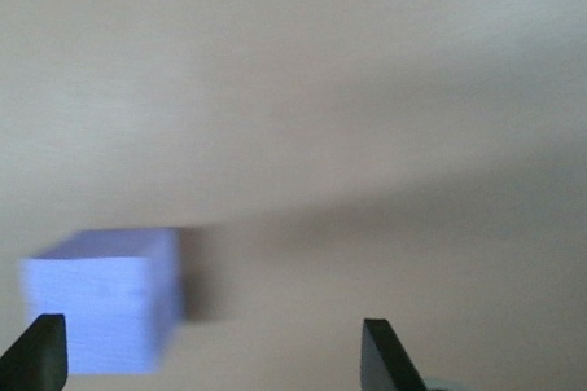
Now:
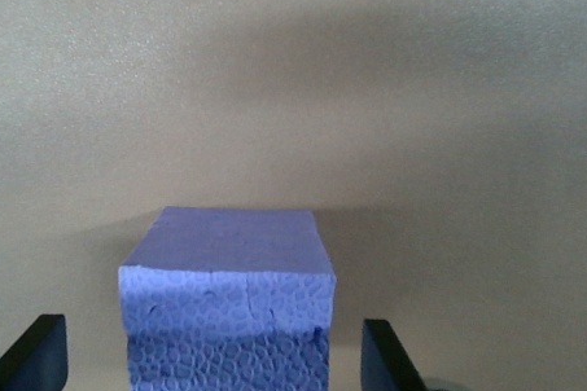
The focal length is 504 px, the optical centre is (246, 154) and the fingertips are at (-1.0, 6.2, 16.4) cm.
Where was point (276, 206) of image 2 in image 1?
[154, 226]
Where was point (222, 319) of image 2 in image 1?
[83, 288]
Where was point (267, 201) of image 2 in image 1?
[144, 222]
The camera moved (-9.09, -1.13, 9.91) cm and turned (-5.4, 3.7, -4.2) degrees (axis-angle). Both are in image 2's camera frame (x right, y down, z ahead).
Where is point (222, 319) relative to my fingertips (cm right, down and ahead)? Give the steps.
In image 1: (83, 288)
Lens distortion: small
Without the rotation = (83, 288) rotated by (5.4, -3.7, 4.2) degrees = (42, 227)
Disparity in x = 42 − 222 = -180 px
Pixels from centre = 42 − 246 = -204 px
Depth = (focal length × move right − pixels from centre × move ahead) / disparity = (504 × (-9.09) − (-204) × 9.91) / (-180) = (-4581.36 − (-2021.64)) / (-180) = -2559.72 / (-180) = 14.2 cm
Right of the camera = (x − centre x) × depth / focal length = (222 − 246) × 14.2 / 504 = -0.7 cm
Down from the camera = (y − centre y) × depth / focal length = (319 − 154) × 14.2 / 504 = 4.6 cm
From the fingertips = (right, down, depth) − fingertips = (-0.7, 4.6, 14.2) − (-1.0, 6.2, 16.4) = (0.3, -1.6, -2.2) cm
Between the fingers? maybe
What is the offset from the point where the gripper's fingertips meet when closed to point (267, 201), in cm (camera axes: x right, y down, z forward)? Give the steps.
In image 1: (144, 222)
Lens distortion: small
Without the rotation = (144, 222) rotated by (5.4, -3.7, 4.2) degrees = (108, 166)
Disparity in x = 108 − 267 = -159 px
Pixels from centre = 108 − 246 = -138 px
Depth = (focal length × move right − pixels from centre × move ahead) / disparity = (504 × (-9.09) − (-138) × 9.91) / (-159) = (-4581.36 − (-1367.58)) / (-159) = -3213.78 / (-159) = 20.2 cm
Right of the camera = (x − centre x) × depth / focal length = (267 − 246) × 20.2 / 504 = 0.8 cm
Down from the camera = (y − centre y) × depth / focal length = (201 − 154) × 20.2 / 504 = 1.9 cm
From the fingertips = (right, down, depth) − fingertips = (0.8, 1.9, 20.2) − (-1.0, 6.2, 16.4) = (1.8, -4.3, 3.8) cm
Between the fingers? no
